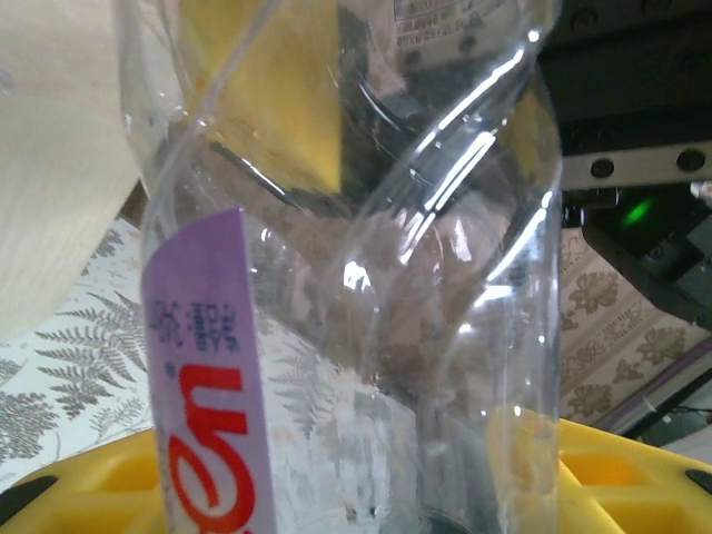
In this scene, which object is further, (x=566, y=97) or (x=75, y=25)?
(x=75, y=25)

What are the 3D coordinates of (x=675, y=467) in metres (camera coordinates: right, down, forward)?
(0.047, 0.030, 0.064)

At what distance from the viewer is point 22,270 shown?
1.003 feet

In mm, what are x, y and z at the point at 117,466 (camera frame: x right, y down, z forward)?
(-40, 33, 70)

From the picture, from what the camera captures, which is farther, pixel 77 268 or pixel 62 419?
pixel 77 268

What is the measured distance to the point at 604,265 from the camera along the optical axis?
0.583 metres

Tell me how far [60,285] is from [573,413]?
2.284 ft

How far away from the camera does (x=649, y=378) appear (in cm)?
63.2

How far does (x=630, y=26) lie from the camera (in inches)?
4.22

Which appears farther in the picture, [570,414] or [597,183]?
[570,414]

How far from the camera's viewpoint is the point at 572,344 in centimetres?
63.1

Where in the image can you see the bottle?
[367, 279]

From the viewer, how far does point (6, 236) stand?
0.904 feet

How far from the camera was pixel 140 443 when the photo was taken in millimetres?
74

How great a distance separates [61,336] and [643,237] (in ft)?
1.468

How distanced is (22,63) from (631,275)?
1.024 feet

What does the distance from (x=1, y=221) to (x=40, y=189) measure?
1.27 inches

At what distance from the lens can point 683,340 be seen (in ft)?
1.977
